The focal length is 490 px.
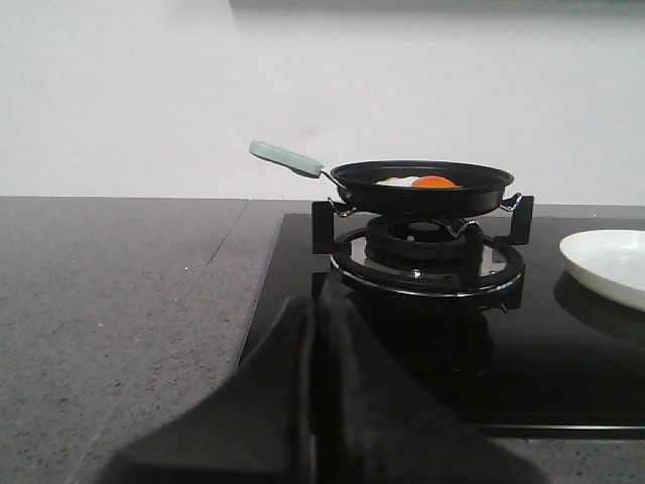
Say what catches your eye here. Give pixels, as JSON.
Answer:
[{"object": "black frying pan", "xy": [422, 188]}]

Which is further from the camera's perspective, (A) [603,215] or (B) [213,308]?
(A) [603,215]

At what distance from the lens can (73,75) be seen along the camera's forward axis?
0.685 metres

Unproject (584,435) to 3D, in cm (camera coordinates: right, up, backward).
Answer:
(13.1, -10.8, -25.0)

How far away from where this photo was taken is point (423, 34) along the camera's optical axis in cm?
67.4

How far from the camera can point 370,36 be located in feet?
2.209

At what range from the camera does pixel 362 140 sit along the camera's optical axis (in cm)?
71.7

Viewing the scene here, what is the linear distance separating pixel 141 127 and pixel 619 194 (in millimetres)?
708

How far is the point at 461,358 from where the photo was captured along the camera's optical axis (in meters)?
0.315

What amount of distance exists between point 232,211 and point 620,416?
511 millimetres

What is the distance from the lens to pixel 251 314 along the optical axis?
367 mm

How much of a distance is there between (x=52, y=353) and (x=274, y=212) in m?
0.378

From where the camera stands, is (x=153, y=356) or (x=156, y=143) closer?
(x=153, y=356)

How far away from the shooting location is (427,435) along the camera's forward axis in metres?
0.063

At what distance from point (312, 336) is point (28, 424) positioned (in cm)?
22.5

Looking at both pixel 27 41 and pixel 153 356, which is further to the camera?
pixel 27 41

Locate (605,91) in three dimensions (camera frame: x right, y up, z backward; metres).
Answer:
(0.394, 0.179, -0.698)

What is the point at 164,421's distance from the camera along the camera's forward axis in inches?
10.14
